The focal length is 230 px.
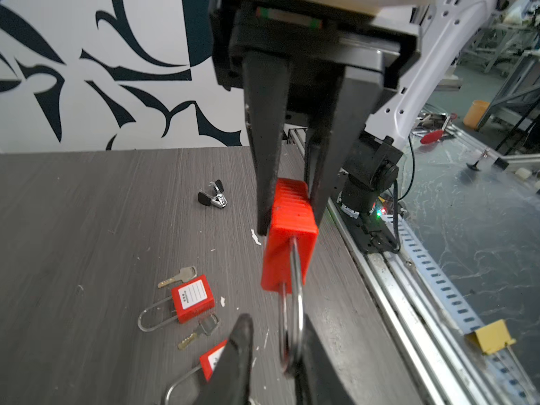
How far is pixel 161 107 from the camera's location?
1.855 feet

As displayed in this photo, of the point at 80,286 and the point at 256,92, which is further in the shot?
the point at 80,286

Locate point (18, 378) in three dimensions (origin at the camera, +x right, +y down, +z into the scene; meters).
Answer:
(-0.261, 0.170, 0.250)

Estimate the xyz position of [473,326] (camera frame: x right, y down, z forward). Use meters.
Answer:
(0.277, 0.157, 0.320)

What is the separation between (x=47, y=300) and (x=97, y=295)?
0.194 ft

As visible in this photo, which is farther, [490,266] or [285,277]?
[490,266]

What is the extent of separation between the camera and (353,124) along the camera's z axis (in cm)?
10.5

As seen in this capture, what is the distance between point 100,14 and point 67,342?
0.522m

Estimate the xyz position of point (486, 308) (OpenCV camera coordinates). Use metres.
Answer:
(0.312, 0.143, 0.337)

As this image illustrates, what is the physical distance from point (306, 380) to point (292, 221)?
5.4cm

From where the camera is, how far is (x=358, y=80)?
10.0cm

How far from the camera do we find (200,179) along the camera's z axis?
1.626 ft

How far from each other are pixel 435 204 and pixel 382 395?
0.376 metres

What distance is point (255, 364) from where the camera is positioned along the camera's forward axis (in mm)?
273

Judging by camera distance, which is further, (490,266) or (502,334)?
(490,266)

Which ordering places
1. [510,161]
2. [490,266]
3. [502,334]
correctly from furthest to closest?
[510,161] > [490,266] > [502,334]

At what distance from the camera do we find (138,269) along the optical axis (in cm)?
34.4

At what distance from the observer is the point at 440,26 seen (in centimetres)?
27.4

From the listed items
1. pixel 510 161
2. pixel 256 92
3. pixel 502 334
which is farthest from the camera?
pixel 510 161

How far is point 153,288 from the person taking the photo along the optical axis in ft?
1.070

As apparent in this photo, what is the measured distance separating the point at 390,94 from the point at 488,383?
34.8 cm

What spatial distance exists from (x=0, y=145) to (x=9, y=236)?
0.344 metres

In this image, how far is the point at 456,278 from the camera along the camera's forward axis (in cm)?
36.8
